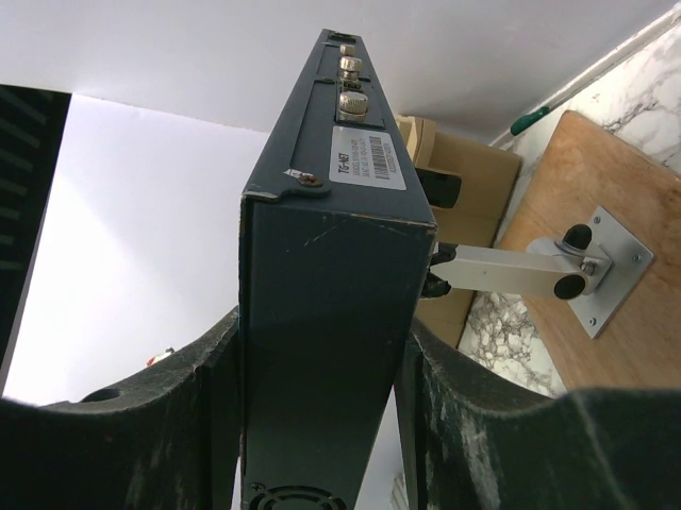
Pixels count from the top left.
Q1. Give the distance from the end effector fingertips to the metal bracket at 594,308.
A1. roughly 14.2 inches

